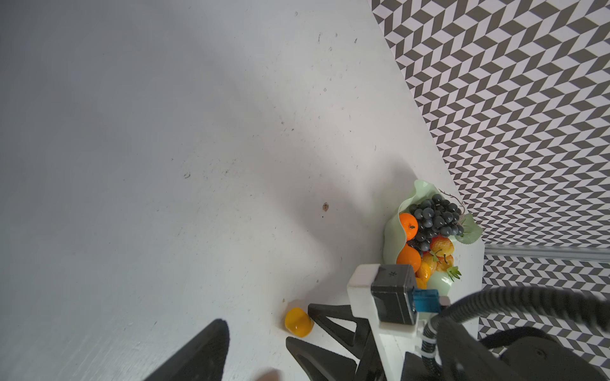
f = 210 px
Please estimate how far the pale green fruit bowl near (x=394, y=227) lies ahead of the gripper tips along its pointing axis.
21.9 centimeters

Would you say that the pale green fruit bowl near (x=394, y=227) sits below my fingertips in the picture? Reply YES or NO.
NO

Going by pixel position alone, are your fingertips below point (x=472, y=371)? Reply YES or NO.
NO

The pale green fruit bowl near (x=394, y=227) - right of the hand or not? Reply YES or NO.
YES

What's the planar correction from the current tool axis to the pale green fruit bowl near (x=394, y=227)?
11.5 centimeters right and 9.6 centimeters down

